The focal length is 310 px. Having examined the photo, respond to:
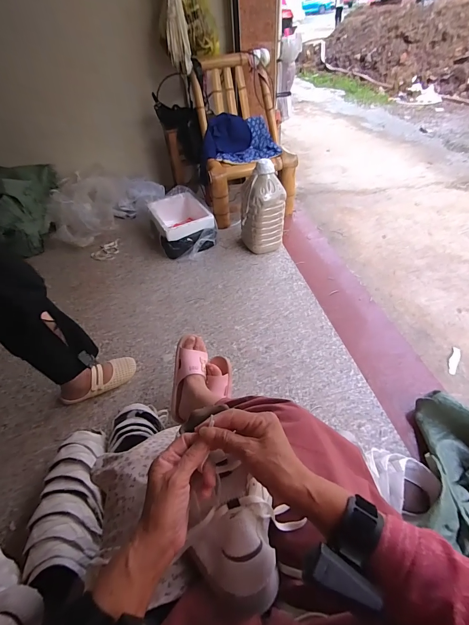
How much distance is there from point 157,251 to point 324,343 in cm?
91.6

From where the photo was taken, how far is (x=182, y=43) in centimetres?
142.4

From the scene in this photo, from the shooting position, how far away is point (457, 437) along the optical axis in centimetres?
80.5

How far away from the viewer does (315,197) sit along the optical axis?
1875mm

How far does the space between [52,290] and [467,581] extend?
1.506 metres

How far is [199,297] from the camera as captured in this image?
127.7 centimetres

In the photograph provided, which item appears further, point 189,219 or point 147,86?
point 147,86

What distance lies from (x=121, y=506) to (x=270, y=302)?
0.932m

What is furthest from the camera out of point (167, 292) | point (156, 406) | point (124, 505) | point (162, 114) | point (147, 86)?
point (147, 86)

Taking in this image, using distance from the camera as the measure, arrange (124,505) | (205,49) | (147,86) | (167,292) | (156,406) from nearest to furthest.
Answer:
(124,505), (156,406), (167,292), (205,49), (147,86)

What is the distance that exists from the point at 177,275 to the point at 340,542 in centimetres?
123.2

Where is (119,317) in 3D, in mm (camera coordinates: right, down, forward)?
(-459, 22, 1214)

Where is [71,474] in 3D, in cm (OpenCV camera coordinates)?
(-38.5, 38.2, 72.2)

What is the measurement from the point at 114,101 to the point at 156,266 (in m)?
1.253

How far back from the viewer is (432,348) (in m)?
1.098

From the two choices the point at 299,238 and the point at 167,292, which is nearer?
the point at 167,292

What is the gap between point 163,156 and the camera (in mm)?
2023

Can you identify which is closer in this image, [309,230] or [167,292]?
[167,292]

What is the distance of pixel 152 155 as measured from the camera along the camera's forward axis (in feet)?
6.635

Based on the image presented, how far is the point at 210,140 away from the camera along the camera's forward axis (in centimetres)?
155.6

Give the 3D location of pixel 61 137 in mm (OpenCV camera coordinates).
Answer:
(-1066, -1081, 1883)

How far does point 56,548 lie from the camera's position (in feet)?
1.931

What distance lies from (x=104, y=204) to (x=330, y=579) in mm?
1849
